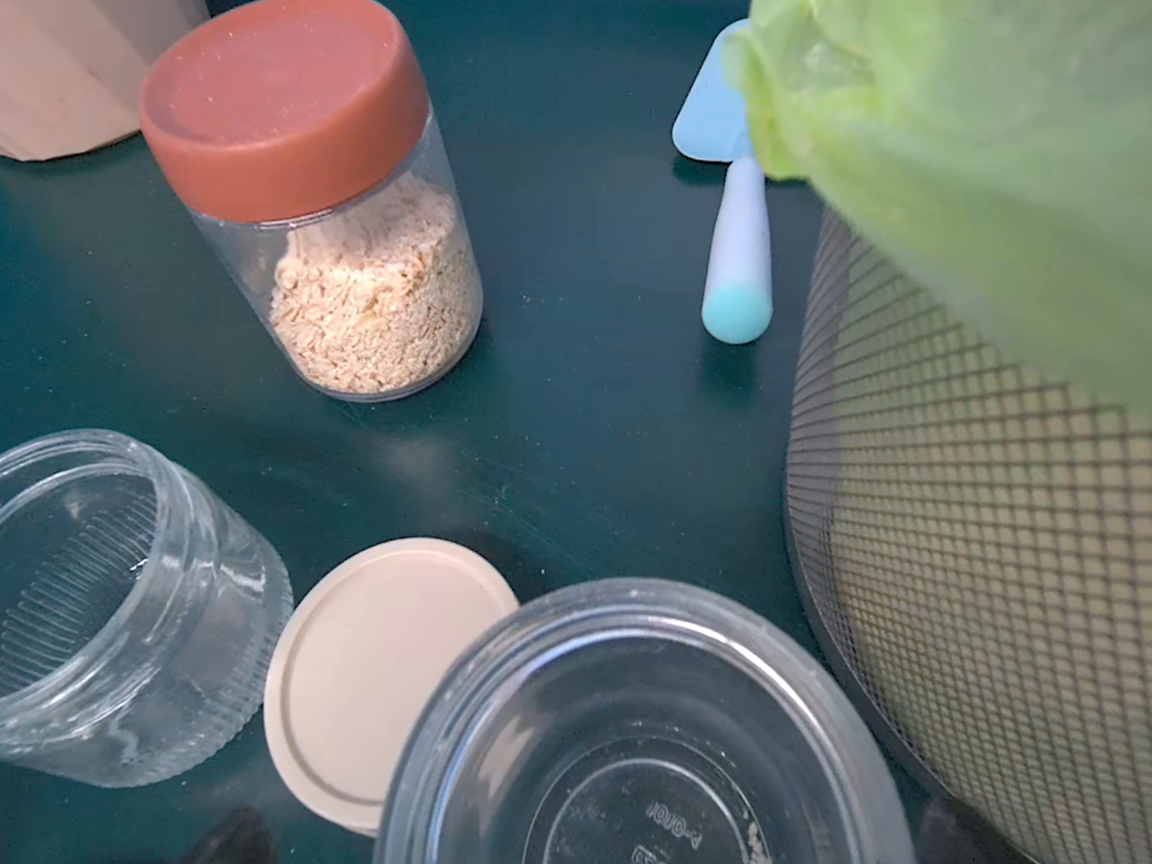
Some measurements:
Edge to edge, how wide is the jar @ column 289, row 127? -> 0.077 m
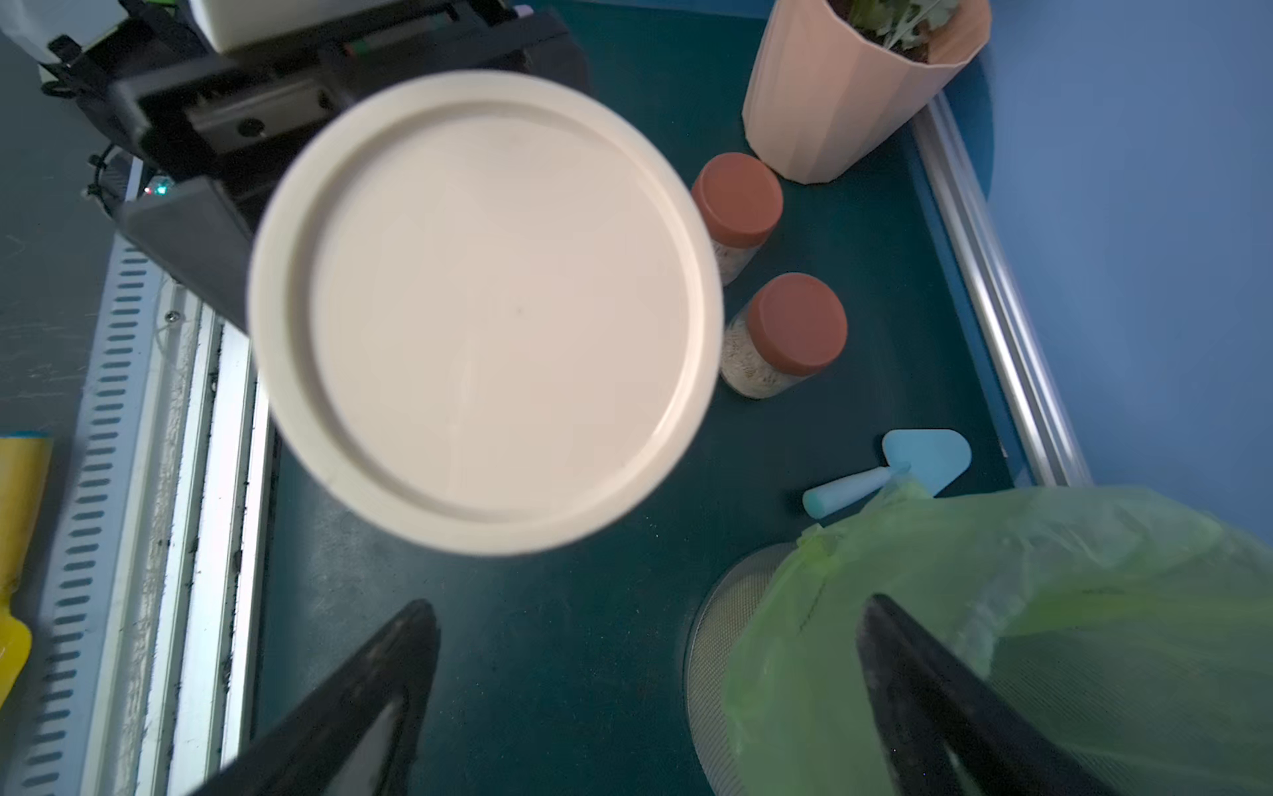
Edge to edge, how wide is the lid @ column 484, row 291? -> 0.082 m
